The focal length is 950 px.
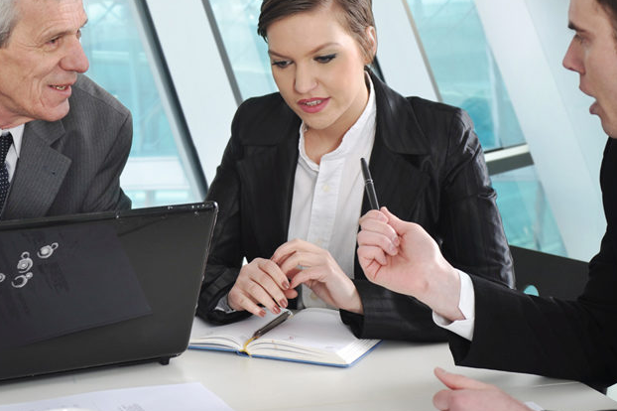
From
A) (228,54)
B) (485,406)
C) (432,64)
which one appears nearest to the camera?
(485,406)

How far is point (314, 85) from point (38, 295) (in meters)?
0.98

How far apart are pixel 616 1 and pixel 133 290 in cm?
89

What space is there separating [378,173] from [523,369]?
0.70 metres

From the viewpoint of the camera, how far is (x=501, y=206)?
6.24 meters

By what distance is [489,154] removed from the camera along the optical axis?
618 centimetres

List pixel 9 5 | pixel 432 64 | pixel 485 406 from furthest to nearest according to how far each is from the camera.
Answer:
pixel 432 64, pixel 9 5, pixel 485 406

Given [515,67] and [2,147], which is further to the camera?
[515,67]

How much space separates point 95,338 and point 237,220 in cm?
84

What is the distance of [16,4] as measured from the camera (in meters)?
2.11

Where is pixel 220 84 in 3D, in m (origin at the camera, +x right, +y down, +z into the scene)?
(-0.44, -0.60, 4.69)

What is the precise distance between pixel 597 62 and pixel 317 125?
882 mm

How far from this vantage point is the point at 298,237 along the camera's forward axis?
237 cm

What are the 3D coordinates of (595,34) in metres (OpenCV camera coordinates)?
(0.45, -0.27, 1.53)

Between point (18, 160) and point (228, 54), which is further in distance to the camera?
point (228, 54)

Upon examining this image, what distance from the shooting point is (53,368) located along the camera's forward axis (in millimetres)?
1584

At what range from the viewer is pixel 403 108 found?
91.6 inches

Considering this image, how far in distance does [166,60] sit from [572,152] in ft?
7.20

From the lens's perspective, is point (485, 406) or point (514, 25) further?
point (514, 25)

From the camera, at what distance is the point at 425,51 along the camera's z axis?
5909mm

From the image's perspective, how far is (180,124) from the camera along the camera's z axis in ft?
15.8

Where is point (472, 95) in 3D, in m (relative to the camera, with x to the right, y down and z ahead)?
(1.08, -0.73, 6.36)

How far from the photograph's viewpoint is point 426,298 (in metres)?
1.68
